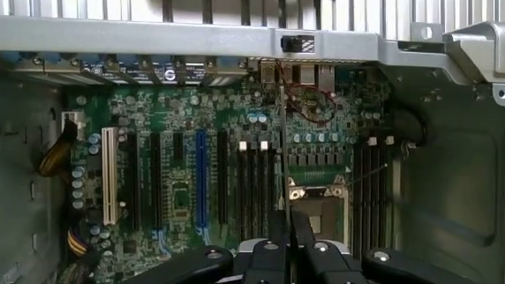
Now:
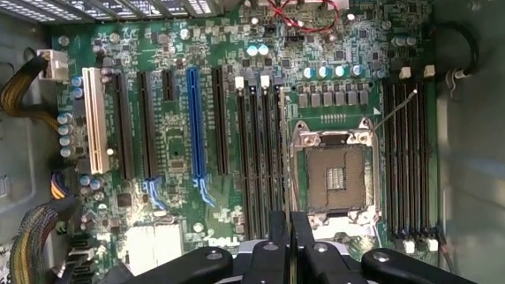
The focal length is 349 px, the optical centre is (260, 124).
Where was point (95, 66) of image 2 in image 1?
[112, 126]
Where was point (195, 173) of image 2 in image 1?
[199, 221]
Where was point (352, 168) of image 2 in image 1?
[327, 216]
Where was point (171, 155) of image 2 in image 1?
[176, 206]
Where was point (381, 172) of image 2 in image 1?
[350, 219]
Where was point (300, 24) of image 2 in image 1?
[294, 98]
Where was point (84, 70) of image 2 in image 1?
[103, 129]
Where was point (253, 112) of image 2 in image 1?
[251, 169]
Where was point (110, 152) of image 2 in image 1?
[123, 204]
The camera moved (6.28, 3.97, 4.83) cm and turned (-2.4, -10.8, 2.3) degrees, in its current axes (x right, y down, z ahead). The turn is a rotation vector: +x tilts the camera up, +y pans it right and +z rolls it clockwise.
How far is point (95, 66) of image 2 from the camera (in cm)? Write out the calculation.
In image 1: (112, 126)
Lens distortion: small
Corrected for the turn = (112, 126) rotated by (2.4, 10.8, -2.3) degrees = (185, 116)
Disparity in x = 185 - 95 = 90 px
Pixels from centre = 185 - 260 = -75 px
Depth = (focal length * move right - pixels from centre * move ahead) / disparity = (349 * 6.28 - (-75) * 4.83) / 90 = (2191.72 - (-362.25)) / 90 = 2553.97 / 90 = 28.4 cm
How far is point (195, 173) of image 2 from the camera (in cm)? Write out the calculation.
In image 1: (199, 221)
Lens distortion: small
Corrected for the turn = (199, 221) rotated by (2.4, 10.8, -2.3) degrees = (269, 205)
Disparity in x = 269 - 195 = 74 px
Pixels from centre = 269 - 260 = 9 px
Depth = (focal length * move right - pixels from centre * move ahead) / disparity = (349 * 6.28 - 9 * 4.83) / 74 = (2191.72 - 43.47) / 74 = 2148.25 / 74 = 29.0 cm
